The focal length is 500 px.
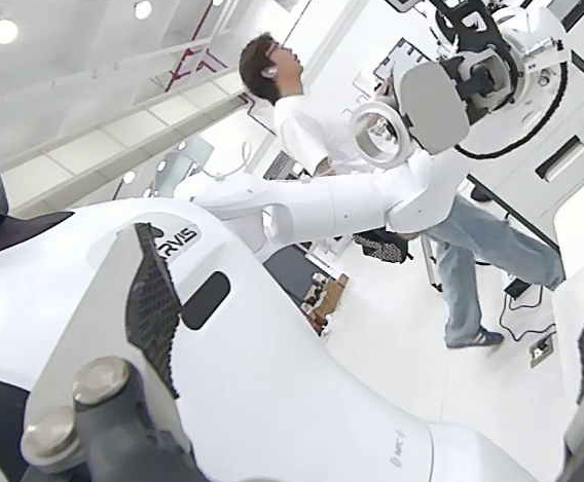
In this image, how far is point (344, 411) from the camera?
46.8 centimetres

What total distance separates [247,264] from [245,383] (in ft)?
0.393

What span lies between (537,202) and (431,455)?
0.758m

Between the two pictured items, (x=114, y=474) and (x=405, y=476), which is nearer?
(x=114, y=474)

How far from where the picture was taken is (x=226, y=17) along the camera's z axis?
20.188 ft

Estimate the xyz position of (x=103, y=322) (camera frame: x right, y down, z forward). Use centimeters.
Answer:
(-3.4, 1.5, 10.3)

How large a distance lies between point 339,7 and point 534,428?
522.8 centimetres

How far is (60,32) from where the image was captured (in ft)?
15.672

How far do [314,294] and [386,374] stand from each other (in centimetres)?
181.1

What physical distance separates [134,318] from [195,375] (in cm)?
33.0

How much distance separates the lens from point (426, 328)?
3.084 meters

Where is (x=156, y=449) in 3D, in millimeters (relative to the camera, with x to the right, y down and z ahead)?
(-18, 28, 74)

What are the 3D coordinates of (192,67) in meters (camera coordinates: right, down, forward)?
(-1.267, -2.156, 6.445)

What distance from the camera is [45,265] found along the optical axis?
437mm

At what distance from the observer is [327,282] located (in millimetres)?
4972

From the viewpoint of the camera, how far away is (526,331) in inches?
78.96

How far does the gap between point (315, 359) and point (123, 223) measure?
21.0 cm

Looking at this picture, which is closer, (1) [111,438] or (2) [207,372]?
(1) [111,438]

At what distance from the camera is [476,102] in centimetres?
33.2

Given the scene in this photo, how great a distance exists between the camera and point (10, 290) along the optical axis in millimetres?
421
